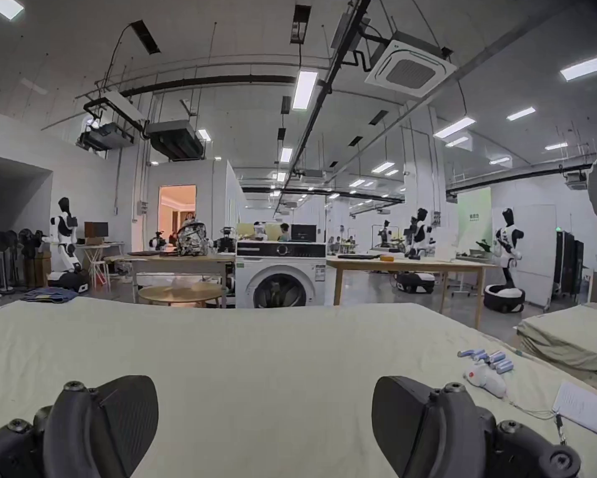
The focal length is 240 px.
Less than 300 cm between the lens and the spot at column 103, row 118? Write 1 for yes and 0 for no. 0
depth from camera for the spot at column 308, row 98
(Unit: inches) 152.9 in
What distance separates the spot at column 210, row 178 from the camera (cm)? 612.0 cm
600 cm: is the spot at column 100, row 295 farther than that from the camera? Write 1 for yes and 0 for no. 0
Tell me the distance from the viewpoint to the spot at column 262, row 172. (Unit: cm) 828.8 cm
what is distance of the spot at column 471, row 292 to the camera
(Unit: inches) 154.6 in
